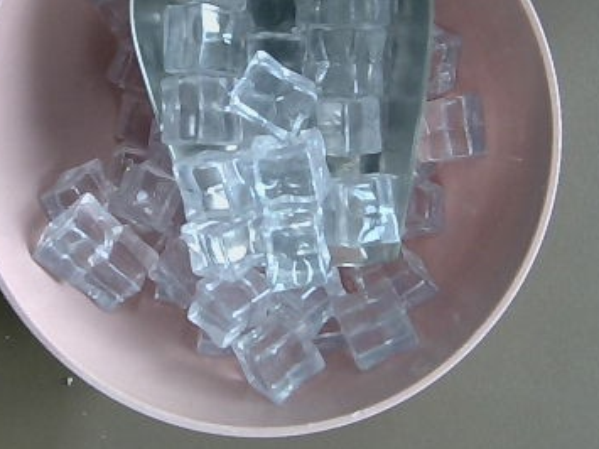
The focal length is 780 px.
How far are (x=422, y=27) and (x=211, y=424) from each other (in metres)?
0.149

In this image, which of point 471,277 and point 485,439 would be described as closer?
point 471,277

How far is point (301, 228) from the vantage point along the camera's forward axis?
0.268 metres

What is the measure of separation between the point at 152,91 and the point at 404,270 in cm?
11.4

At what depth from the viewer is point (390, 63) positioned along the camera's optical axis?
0.881 feet

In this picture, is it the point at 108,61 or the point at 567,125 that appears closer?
the point at 108,61

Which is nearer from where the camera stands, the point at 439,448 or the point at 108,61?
the point at 108,61

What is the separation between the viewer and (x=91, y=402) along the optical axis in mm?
364

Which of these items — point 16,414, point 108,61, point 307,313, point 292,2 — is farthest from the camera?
point 16,414

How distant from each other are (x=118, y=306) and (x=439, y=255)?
0.126 meters

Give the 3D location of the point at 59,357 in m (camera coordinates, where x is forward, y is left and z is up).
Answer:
(0.260, 0.080, -0.045)

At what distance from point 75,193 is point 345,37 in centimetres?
11.9

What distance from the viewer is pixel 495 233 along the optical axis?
0.292 metres

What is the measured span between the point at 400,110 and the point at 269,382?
0.107 m

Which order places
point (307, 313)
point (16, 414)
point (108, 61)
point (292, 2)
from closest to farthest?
point (292, 2) < point (307, 313) < point (108, 61) < point (16, 414)

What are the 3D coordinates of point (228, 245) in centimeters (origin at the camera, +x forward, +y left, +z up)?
(27.1, 2.5, -0.7)

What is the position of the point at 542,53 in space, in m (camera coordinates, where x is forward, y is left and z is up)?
(0.260, -0.079, 0.056)

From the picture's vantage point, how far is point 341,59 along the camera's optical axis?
0.267 meters

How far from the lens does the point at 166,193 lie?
29.2 centimetres

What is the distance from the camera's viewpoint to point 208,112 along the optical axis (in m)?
0.265

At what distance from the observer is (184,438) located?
370 millimetres

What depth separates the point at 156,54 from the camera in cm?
26.0

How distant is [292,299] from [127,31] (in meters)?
0.121
